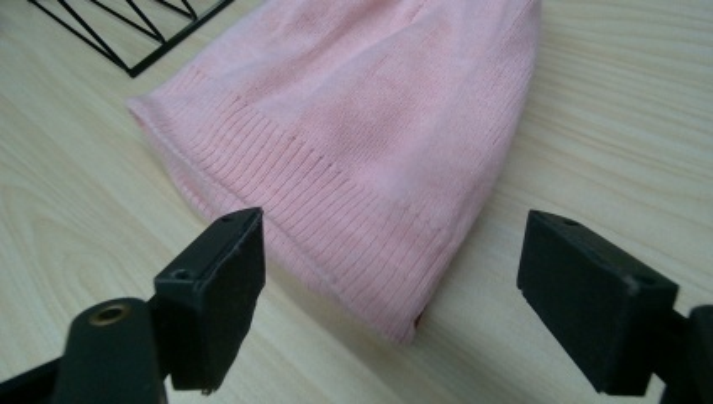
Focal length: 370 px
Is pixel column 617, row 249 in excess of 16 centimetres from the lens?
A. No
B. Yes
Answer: A
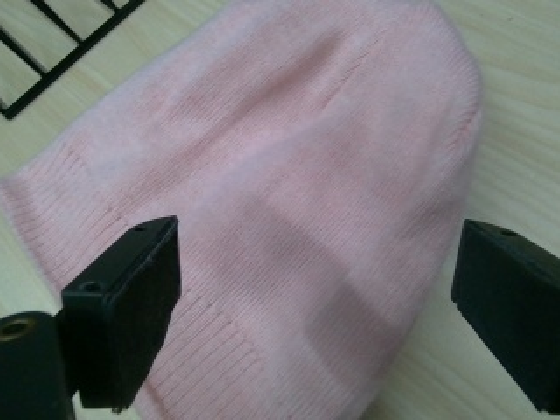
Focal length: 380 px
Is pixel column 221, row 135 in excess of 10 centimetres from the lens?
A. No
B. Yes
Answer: B
